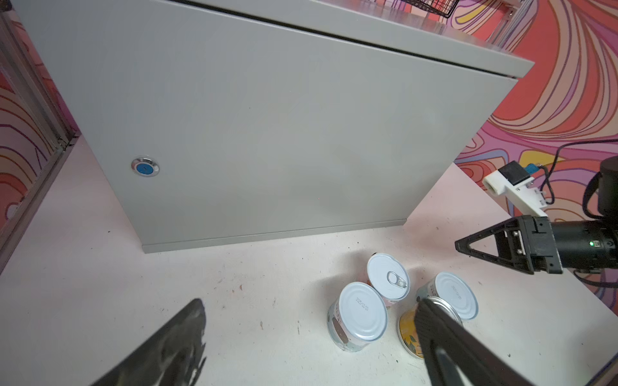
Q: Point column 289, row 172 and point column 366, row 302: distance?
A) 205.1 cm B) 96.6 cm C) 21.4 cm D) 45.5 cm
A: C
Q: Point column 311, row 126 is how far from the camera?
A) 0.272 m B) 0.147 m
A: A
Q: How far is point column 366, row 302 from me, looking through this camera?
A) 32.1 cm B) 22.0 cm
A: A
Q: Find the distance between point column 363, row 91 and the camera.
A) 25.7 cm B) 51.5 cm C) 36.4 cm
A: A
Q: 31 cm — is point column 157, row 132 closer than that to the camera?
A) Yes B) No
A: A
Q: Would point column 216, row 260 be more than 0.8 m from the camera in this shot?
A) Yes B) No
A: B
